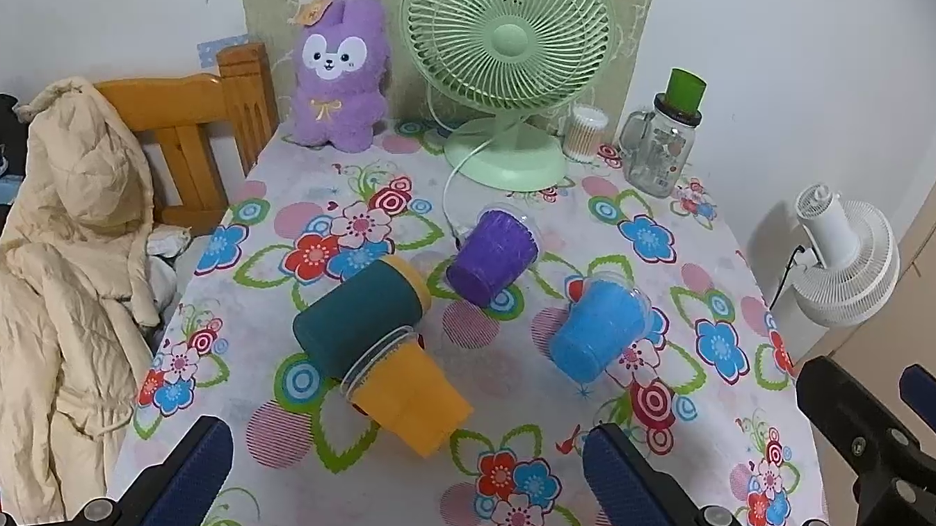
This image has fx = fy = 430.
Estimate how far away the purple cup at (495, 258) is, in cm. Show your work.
Physical span ≈ 5.9 cm
Opposite edges: (470, 233), (515, 278)
Span in the image = √((515 − 470)² + (278 − 233)²) = 64 px
Depth = focal length × physical span ÷ span in the image = 430 × 5.9 ÷ 64 = 39.6 cm
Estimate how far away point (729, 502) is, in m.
0.27
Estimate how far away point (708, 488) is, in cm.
28.1
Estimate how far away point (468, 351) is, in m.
0.38
